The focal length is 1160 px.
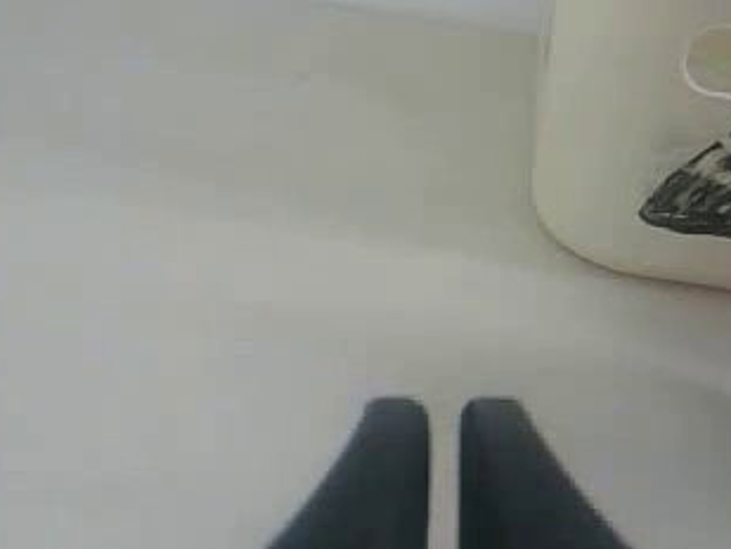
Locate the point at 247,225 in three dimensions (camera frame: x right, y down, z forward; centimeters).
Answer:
(-4.7, -2.0, 47.4)

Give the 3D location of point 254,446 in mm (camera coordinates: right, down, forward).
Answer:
(-34, 54, 373)

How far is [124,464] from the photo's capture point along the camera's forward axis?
362mm

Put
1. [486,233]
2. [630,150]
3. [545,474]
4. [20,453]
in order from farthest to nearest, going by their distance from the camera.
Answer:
[486,233]
[630,150]
[20,453]
[545,474]

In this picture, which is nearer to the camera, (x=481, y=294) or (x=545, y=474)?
(x=545, y=474)

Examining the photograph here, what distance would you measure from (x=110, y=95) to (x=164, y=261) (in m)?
0.14

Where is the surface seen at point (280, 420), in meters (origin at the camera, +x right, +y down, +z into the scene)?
(-0.027, 0.047, 0.383)

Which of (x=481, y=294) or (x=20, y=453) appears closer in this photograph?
(x=20, y=453)

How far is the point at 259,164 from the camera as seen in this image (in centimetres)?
51.5

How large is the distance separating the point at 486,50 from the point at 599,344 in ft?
0.84

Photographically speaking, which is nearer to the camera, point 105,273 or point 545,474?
point 545,474

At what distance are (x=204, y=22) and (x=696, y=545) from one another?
40.0 centimetres

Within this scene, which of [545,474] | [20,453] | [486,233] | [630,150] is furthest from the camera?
[486,233]

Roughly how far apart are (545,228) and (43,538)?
24.4cm

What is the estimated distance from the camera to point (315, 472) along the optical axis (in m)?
0.37

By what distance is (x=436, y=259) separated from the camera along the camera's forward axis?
0.47 meters

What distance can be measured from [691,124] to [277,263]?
6.50 inches

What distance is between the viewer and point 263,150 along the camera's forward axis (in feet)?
1.72

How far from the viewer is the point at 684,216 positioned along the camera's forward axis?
1.444ft

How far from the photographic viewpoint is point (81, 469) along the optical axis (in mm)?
359

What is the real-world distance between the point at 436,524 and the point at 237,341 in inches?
12.19

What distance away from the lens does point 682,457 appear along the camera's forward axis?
383 millimetres

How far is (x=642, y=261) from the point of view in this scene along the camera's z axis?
45.8 cm
